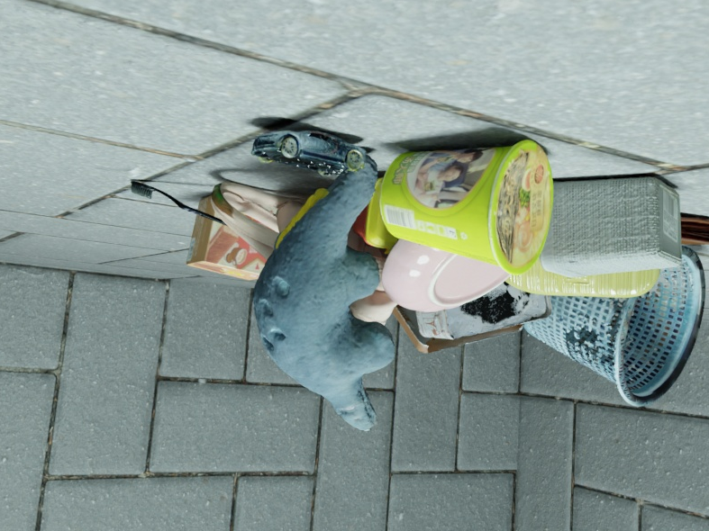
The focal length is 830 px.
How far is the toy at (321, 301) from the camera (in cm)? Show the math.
Edge pixels: (345, 160), (371, 427)
True size ≈ 27.3 cm
Size in pixels = √((371 - 345)² + (427 - 160)²) = 268 px
Depth = focal length · true size / size in pixels = 830 · 27.3 / 268 = 84.5 cm
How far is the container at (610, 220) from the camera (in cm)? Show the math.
Edge pixels: (541, 252), (681, 252)
True size ≈ 13.8 cm
Size in pixels = 681 - 541 = 140 px
Depth = focal length · true size / size in pixels = 830 · 13.8 / 140 = 81.8 cm
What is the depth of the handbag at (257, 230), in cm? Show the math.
Edge pixels: (219, 186), (396, 305)
True size ≈ 24.6 cm
Size in pixels = √((396 - 219)² + (305 - 186)²) = 213 px
Depth = focal length · true size / size in pixels = 830 · 24.6 / 213 = 95.9 cm
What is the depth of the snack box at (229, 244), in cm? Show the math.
Edge pixels: (218, 189), (197, 268)
True size ≈ 10.7 cm
Size in pixels = √((218 - 197)² + (268 - 189)²) = 82 px
Depth = focal length · true size / size in pixels = 830 · 10.7 / 82 = 108.3 cm
